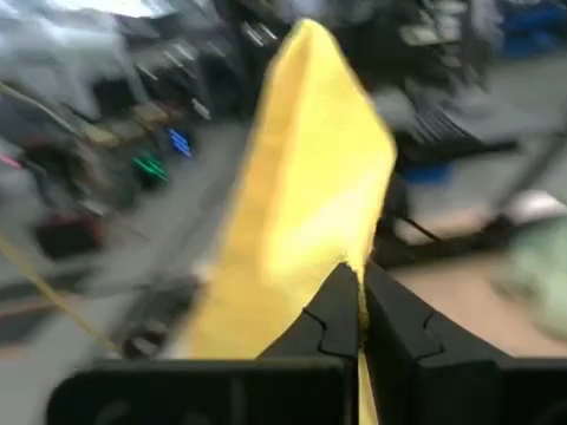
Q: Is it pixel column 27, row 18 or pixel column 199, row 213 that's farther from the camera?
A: pixel column 27, row 18
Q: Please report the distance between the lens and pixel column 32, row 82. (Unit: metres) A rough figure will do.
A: about 4.3 m
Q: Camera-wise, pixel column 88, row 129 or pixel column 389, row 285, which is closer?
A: pixel column 389, row 285
